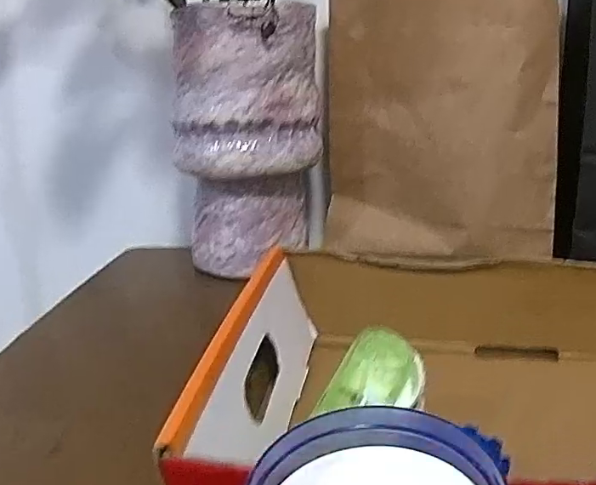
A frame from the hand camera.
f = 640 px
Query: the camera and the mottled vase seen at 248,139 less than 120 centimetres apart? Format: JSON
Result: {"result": true}
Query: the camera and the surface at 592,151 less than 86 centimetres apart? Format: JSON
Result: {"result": true}
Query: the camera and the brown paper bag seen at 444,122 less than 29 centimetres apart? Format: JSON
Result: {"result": false}
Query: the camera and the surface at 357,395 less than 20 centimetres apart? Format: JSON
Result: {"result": false}
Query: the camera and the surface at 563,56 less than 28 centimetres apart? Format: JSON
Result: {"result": false}
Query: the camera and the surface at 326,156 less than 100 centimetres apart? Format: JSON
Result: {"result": true}
